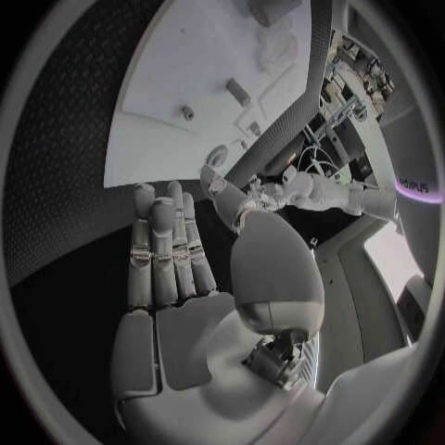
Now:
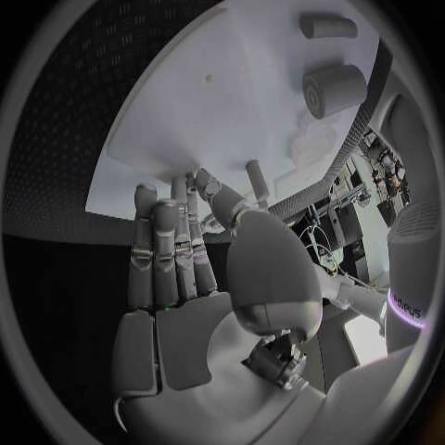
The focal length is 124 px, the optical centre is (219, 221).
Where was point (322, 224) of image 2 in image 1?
[322, 146]
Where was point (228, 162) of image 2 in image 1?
[212, 87]
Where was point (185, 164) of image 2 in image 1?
[180, 97]
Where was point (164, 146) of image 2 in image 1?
[162, 87]
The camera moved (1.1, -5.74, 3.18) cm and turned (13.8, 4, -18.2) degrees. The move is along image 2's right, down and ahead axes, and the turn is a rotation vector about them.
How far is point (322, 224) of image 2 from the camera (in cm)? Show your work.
Same point in image 1: (322, 146)
Lens distortion: too large to triangulate
Estimated depth ≈ 108.9 cm
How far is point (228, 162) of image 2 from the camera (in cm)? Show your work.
Same point in image 1: (212, 87)
Lens distortion: too large to triangulate
Estimated depth ≈ 13.4 cm
